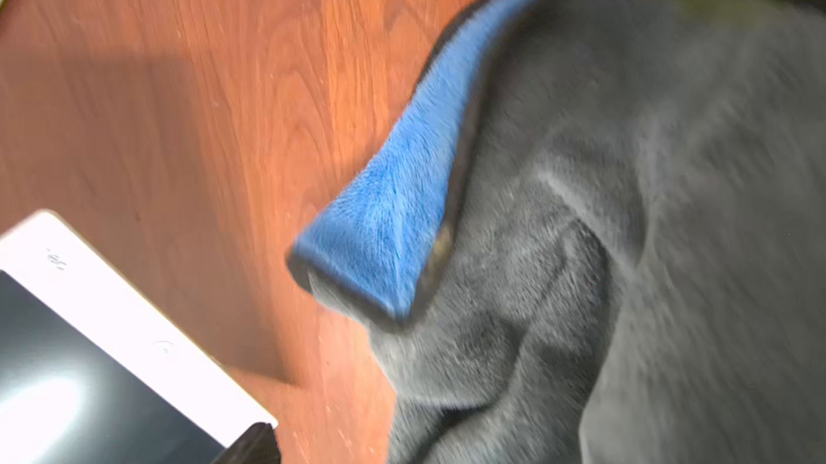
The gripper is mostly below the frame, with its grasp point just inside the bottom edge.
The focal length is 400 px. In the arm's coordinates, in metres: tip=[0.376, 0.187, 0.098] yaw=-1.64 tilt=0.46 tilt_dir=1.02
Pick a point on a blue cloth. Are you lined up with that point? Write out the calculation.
Blue cloth: pixel (369, 240)
Going straight down, the gripper lands at: (517, 325)
Offset right in the image ≈ -0.057 m
Offset up in the image ≈ 0.027 m
Image right, in the arm's axes = (cos(yaw), sin(yaw)) = (cos(-1.64), sin(-1.64)) = (-0.069, -0.998)
Image up, in the arm's axes = (-sin(yaw), cos(yaw)) = (0.998, -0.069)
Move = offset right · image right + offset up · image up = -0.057 · (-0.069, -0.998) + 0.027 · (0.998, -0.069) = (0.031, 0.055) m
Target = tip + move = (0.376, 0.187) + (0.031, 0.055) = (0.407, 0.242) m
Distance to move = √(0.031² + 0.055²) = 0.063 m
Lined up (within 0.02 m)? 0.063 ≥ 0.02, so no
